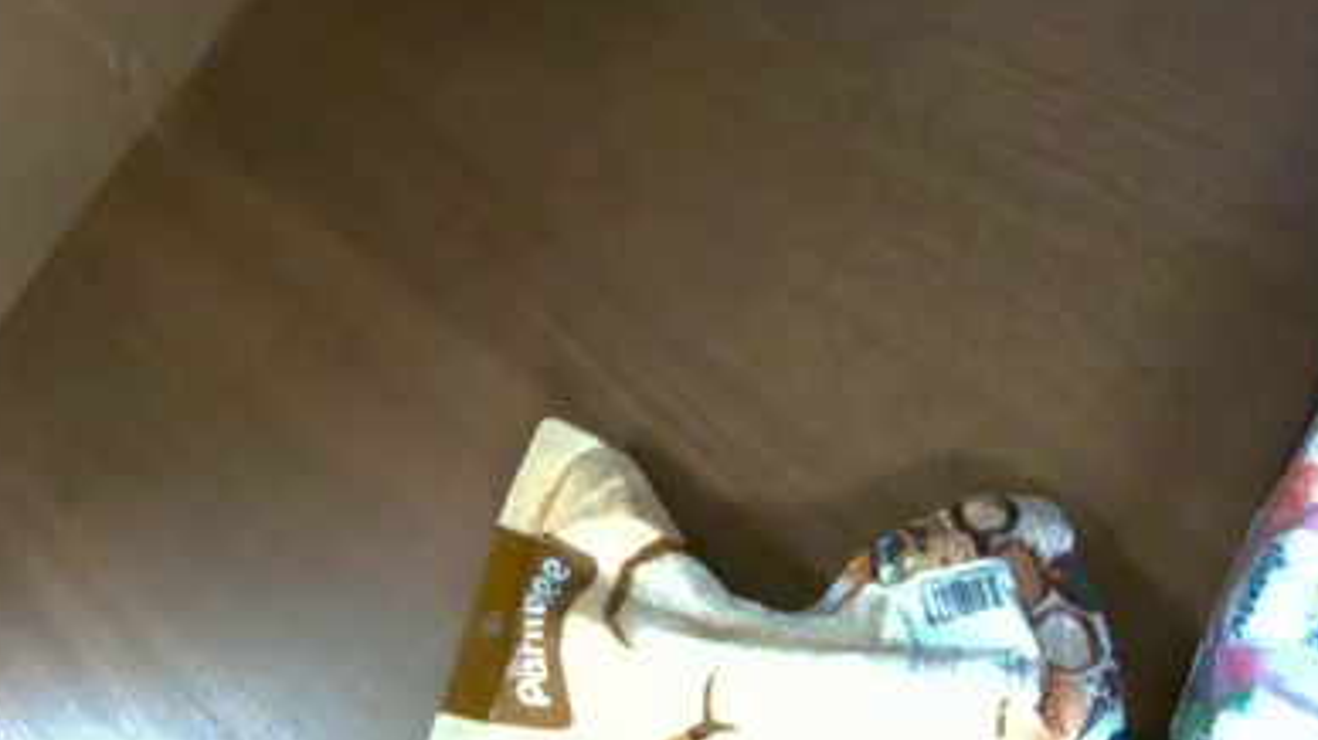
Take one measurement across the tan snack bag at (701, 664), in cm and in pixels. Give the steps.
Real size ≈ 20.6 cm
Opposite edges: (470, 627), (1110, 730)
Size in pixels = sqrt((1110 - 470)^2 + (730 - 627)^2) = 648 px
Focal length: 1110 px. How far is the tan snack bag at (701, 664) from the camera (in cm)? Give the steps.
Distance = focal length * real size / size in pixels = 1110 * 20.6 / 648 = 35.3 cm
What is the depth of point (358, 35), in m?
0.55
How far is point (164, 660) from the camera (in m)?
0.48
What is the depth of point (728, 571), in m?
0.40
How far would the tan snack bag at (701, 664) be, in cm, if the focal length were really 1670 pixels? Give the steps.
Distance = focal length * real size / size in pixels = 1670 * 20.6 / 648 = 53.1 cm
